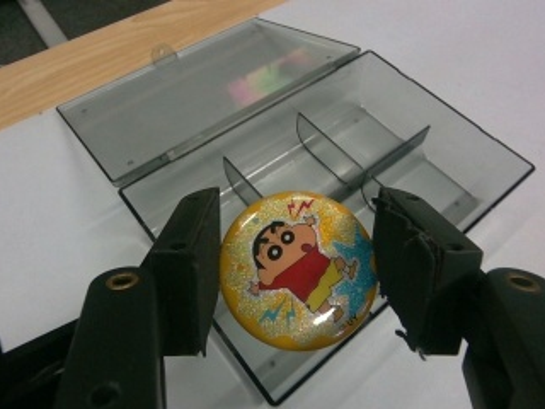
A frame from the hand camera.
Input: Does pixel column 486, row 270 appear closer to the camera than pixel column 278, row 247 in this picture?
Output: No.
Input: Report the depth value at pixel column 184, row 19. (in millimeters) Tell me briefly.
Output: Close to 351 millimeters.
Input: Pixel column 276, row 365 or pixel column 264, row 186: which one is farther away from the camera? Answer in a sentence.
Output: Pixel column 264, row 186 is the more distant one.
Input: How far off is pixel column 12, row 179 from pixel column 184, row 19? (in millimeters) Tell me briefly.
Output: Just about 216 millimeters.
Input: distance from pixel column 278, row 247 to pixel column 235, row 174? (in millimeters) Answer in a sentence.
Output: I get 136 millimeters.
